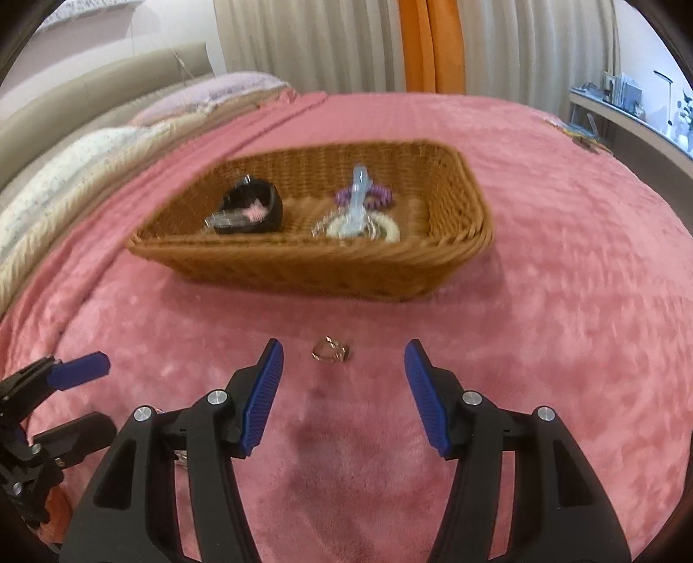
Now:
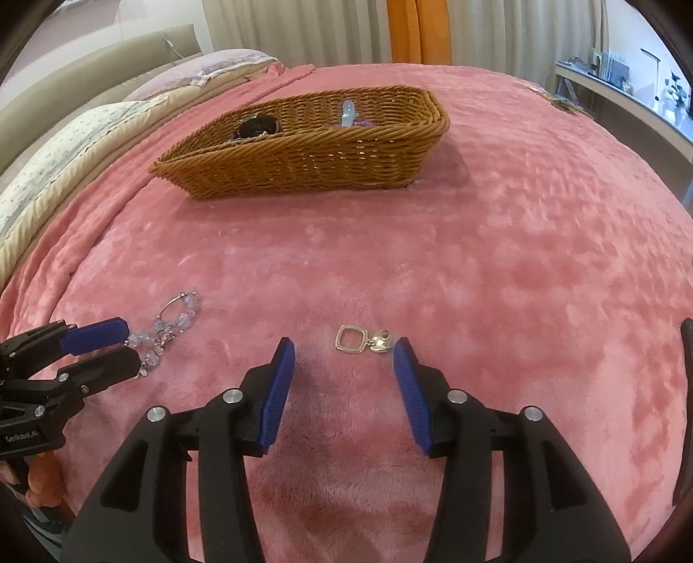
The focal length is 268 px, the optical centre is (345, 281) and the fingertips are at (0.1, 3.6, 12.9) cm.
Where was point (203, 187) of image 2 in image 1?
[188, 269]
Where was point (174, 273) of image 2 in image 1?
[157, 383]
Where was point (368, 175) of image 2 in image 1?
[381, 288]
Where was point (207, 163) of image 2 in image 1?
[188, 255]
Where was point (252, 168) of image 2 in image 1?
[238, 267]
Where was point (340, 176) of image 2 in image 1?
[346, 284]
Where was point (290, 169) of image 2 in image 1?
[286, 272]
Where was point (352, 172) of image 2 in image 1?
[362, 285]
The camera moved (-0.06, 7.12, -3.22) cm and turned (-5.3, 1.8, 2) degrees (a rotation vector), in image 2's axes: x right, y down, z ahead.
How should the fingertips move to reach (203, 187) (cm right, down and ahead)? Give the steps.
Match in image 1: (188, 269)
Lens distortion: too large to triangulate
Estimated depth ≈ 22.9 cm
Right of the camera ≈ -14.3 cm
Down from the camera ≈ -9.4 cm
From the fingertips = (right, down, depth) - fingertips = (-14.3, -9.4, 22.9) - (0.1, 3.6, 12.9) = (-14.4, -13.0, 10.0) cm
Between the fingers? no
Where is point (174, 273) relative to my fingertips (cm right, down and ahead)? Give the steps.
Match in image 1: (157, 383)
Lens distortion: too large to triangulate
Estimated depth ≈ 18.0 cm
Right of the camera ≈ -13.6 cm
Down from the camera ≈ -0.7 cm
From the fingertips = (right, down, depth) - fingertips = (-13.6, -0.7, 18.0) - (0.1, 3.6, 12.9) = (-13.7, -4.3, 5.1) cm
Between the fingers? no
